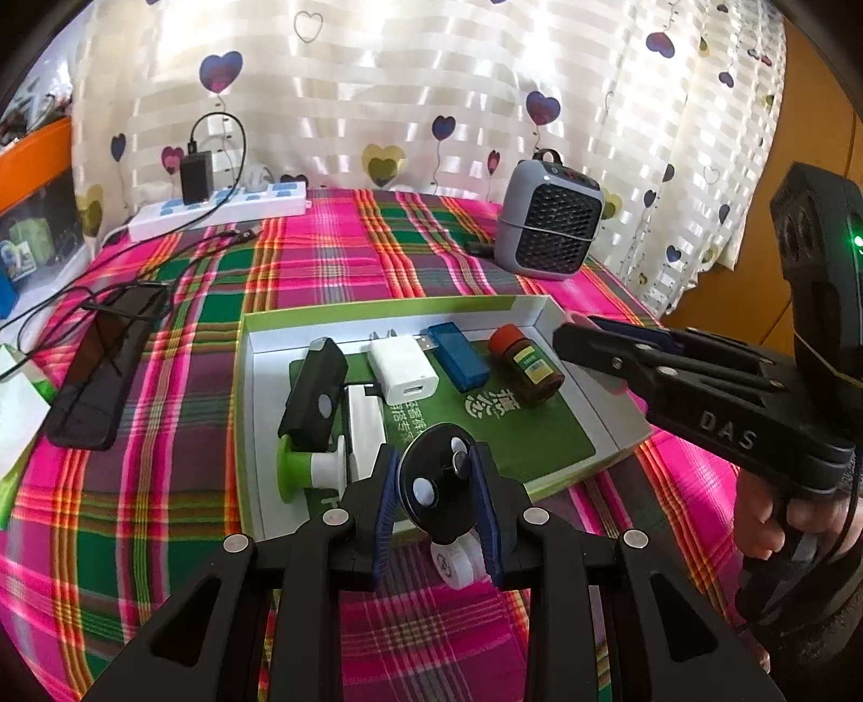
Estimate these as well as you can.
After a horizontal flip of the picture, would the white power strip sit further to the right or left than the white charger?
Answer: right
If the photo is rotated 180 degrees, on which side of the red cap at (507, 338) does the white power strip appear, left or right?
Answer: right
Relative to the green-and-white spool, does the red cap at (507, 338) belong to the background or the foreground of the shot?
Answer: the background
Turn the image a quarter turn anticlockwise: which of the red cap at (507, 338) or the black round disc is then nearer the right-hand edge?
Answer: the black round disc
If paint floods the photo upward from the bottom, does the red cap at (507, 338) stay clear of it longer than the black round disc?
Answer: yes
